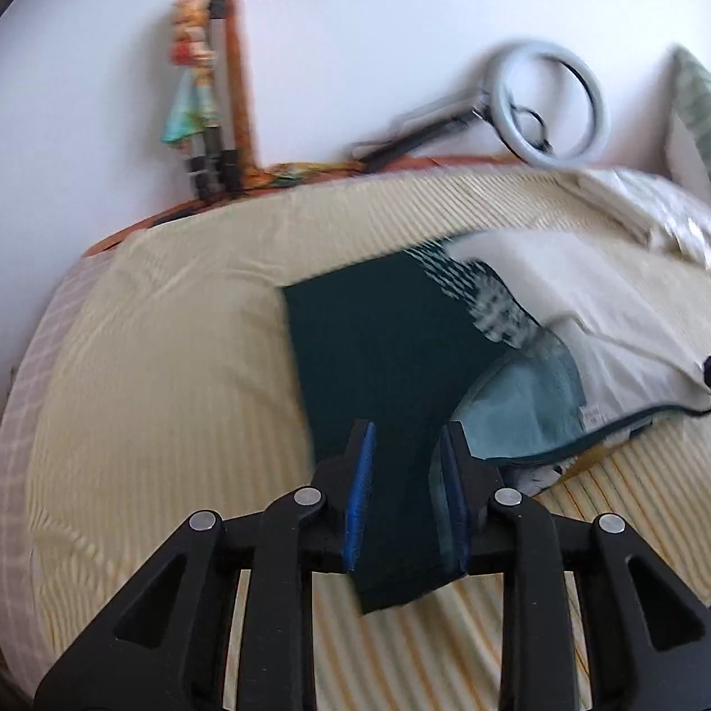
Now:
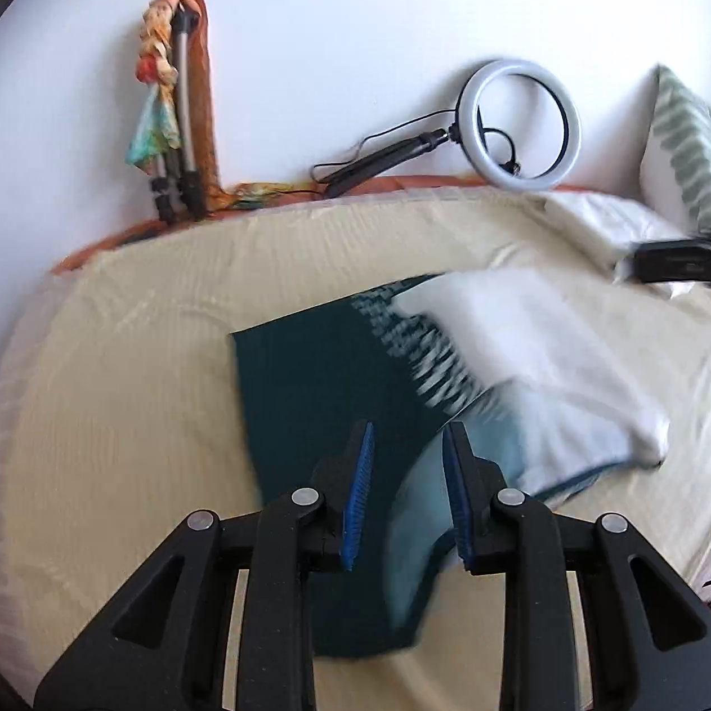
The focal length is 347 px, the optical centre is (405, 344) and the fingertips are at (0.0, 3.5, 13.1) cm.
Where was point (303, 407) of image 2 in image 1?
[357, 351]
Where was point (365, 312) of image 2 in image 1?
[418, 258]
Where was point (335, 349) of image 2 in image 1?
[389, 297]
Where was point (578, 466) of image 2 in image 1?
[634, 406]
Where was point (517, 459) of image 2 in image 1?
[576, 393]
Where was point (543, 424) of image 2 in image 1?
[598, 363]
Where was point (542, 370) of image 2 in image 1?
[592, 316]
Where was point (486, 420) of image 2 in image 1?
[544, 355]
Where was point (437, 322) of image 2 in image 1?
[488, 269]
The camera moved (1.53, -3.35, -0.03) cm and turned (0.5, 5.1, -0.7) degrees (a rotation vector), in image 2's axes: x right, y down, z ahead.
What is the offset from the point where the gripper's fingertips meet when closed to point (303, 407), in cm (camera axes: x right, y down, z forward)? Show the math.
Match in image 1: (357, 351)
Lens distortion: small
Without the rotation = (357, 351) rotated by (-0.5, -5.1, 0.7) degrees = (325, 353)
Parallax in y = 353 - 407 = -54 px
Pixels from centre = 353 - 344 = 9 px
Depth = (focal length * move down - pixels from centre * move ahead) / parallax = (347 * (-3.35) - 9 * (-0.03)) / (-54) = (-1162.45 - (-0.27)) / (-54) = -1162.18 / (-54) = 21.5 cm
Right of the camera ~ -6.6 cm
Down from the camera ~ 4.1 cm
From the fingertips = (right, down, depth) - fingertips = (-6.6, 4.1, 21.5) - (0.0, 3.5, 13.1) = (-6.6, 0.6, 8.4) cm
If I closed now, would that point be between the fingertips? no
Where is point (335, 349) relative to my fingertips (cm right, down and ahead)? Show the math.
Match in image 1: (389, 297)
Lens distortion: small
Without the rotation = (389, 297) rotated by (-0.5, -5.1, 0.7) degrees = (358, 299)
Parallax in y = 299 - 349 = -50 px
Pixels from centre = 299 - 344 = -45 px
Depth = (focal length * move down - pixels from centre * move ahead) / parallax = (347 * (-3.35) - (-45) * (-0.03)) / (-50) = (-1162.45 - 1.35) / (-50) = -1163.8 / (-50) = 23.3 cm
Right of the camera = (x - centre x) * depth / focal length = (335 - 405) * 23.3 / 347 = -4.7 cm
Down from the camera = (y - centre y) * depth / focal length = (349 - 344) * 23.3 / 347 = 0.3 cm
From the fingertips = (right, down, depth) - fingertips = (-4.7, 0.3, 23.3) - (0.0, 3.5, 13.1) = (-4.7, -3.2, 10.2) cm
If I closed now, would that point be between the fingertips? no
